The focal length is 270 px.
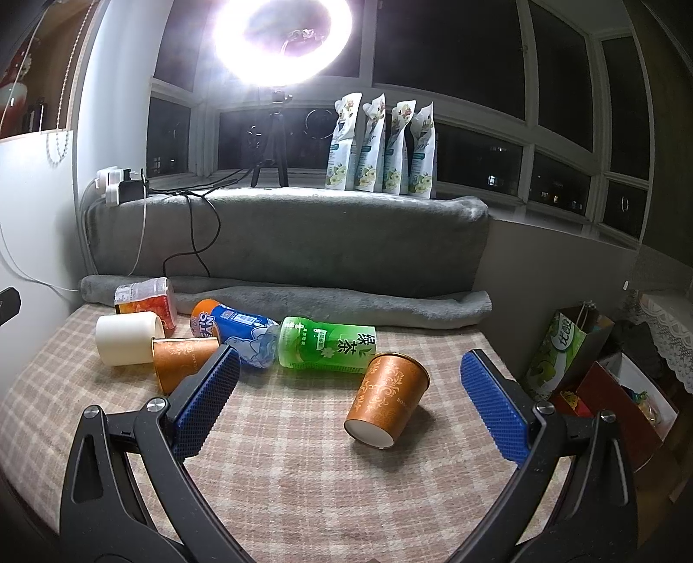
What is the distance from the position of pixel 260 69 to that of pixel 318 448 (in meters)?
0.593

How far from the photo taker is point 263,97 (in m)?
0.917

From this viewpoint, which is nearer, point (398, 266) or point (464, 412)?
point (464, 412)

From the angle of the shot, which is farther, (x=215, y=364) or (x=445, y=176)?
(x=445, y=176)

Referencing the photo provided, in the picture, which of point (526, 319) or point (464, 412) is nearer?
point (464, 412)

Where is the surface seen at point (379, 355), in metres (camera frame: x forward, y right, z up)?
(0.273, 0.033, -0.087)

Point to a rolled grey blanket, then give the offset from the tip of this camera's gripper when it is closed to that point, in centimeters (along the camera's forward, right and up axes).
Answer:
(303, 299), offset (27.8, -7.0, -0.3)

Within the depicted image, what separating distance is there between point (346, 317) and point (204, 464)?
286 mm

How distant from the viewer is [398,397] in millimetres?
223

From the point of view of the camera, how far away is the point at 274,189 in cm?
41.4

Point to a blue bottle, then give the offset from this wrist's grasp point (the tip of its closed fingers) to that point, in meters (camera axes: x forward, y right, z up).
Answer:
(236, 331), offset (0.164, -0.134, -0.033)

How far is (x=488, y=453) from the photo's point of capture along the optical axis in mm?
202

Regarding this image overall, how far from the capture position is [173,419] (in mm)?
59

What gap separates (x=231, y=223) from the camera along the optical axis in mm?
393

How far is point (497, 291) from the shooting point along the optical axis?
468 mm

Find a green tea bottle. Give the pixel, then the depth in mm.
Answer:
(329, 347), 297 mm

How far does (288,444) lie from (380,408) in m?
0.100

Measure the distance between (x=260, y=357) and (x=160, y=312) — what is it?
17.7 cm

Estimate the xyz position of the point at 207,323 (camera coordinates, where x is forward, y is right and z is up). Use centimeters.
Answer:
(30.8, -18.2, -6.5)

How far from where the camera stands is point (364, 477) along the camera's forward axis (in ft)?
0.621
